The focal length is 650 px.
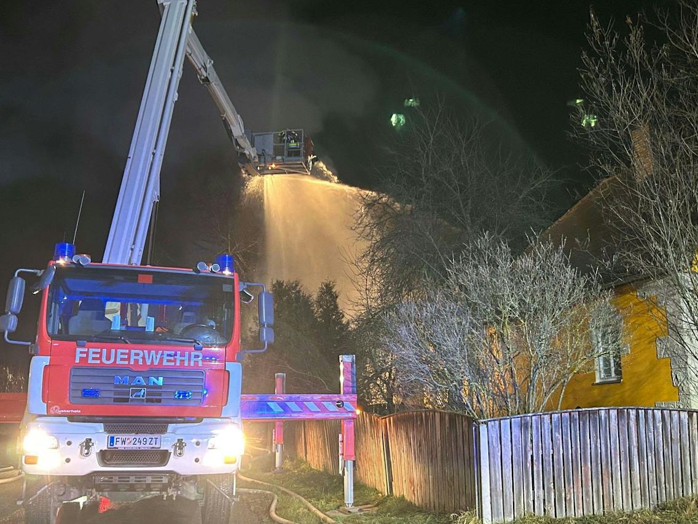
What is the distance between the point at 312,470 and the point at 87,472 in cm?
725

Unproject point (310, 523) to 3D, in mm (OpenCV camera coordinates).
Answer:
(-477, 3232, 7939)

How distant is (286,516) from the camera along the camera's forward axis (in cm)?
843

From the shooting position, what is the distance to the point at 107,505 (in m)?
9.39

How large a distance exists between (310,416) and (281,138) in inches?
585

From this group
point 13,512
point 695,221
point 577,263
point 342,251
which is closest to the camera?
point 13,512

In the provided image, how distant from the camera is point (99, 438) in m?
6.34

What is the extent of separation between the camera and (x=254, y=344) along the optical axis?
9154 millimetres

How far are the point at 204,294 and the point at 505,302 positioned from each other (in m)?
5.61

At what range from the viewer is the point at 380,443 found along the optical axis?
10.1 meters

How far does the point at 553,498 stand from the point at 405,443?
7.98ft

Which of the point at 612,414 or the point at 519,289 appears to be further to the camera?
the point at 519,289

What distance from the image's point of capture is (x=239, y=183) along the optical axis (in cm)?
3281

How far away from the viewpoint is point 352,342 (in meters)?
19.9

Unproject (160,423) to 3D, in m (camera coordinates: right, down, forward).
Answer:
(-1.95, 1.66, 6.56)

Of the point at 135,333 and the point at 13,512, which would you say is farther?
the point at 13,512

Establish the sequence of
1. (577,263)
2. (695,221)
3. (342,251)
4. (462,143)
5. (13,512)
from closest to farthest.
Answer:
(13,512), (695,221), (577,263), (462,143), (342,251)

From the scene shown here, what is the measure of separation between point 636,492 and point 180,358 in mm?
5505

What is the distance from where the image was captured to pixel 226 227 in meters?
32.6

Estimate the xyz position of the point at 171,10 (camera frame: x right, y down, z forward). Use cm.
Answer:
(-328, -462, 1204)

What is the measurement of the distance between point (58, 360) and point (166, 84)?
6246mm

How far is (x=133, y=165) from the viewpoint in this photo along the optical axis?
35.0ft

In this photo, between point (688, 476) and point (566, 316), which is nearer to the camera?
point (688, 476)
